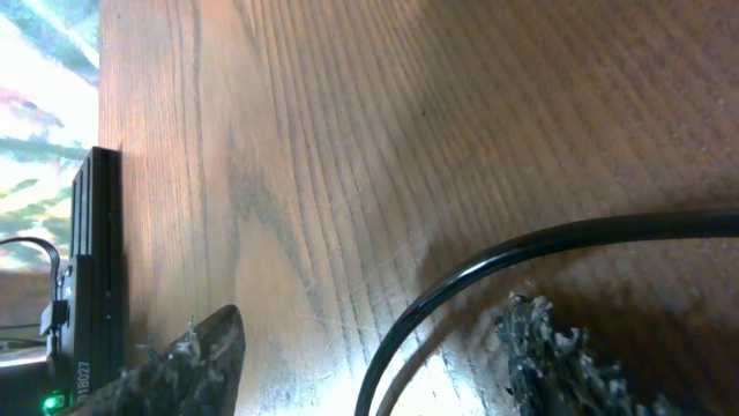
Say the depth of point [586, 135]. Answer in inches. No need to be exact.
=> roughly 4 inches
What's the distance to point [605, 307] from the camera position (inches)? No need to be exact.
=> roughly 3 inches
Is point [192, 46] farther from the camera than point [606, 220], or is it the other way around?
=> point [192, 46]
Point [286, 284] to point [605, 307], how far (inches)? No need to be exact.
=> roughly 5 inches
